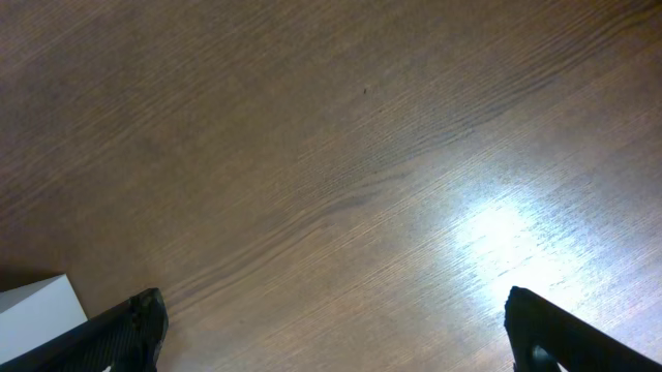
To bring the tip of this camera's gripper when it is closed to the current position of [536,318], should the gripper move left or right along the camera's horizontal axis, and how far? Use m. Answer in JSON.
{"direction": "right", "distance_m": 0.051}

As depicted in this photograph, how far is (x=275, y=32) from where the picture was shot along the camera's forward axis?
0.307 m

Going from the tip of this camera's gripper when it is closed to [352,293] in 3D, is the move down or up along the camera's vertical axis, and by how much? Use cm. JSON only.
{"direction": "down", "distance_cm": 8.0}

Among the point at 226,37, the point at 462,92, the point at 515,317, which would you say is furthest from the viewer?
the point at 462,92

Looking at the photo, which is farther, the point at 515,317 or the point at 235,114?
the point at 235,114

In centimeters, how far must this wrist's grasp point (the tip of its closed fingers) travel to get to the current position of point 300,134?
24.4

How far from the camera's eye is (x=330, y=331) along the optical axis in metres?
0.358

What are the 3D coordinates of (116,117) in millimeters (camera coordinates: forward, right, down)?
(310, -197, -63)

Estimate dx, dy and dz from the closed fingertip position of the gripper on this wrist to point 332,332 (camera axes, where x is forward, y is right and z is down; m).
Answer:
(0.264, 0.005, 0.123)

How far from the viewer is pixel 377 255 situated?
34.7 cm

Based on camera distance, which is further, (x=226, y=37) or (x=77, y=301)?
(x=77, y=301)

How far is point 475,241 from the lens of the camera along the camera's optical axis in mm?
351

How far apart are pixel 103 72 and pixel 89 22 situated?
4.4cm

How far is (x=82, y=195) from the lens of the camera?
320mm

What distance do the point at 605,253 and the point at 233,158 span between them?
1.341 feet

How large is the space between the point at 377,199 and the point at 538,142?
0.572ft

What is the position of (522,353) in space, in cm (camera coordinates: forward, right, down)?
(8.7, 5.1, 4.4)

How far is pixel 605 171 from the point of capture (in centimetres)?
34.7

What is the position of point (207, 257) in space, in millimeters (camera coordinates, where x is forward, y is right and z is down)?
(337, -121, 74)

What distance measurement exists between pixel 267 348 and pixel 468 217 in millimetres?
253

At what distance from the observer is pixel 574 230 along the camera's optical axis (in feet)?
1.168

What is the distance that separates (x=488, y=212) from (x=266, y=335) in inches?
10.50

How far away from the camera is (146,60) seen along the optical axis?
30.4cm

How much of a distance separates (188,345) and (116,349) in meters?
0.323

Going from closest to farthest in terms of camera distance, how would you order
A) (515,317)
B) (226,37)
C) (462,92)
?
(515,317) < (226,37) < (462,92)

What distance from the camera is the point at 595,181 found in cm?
34.8

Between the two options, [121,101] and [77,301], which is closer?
[121,101]
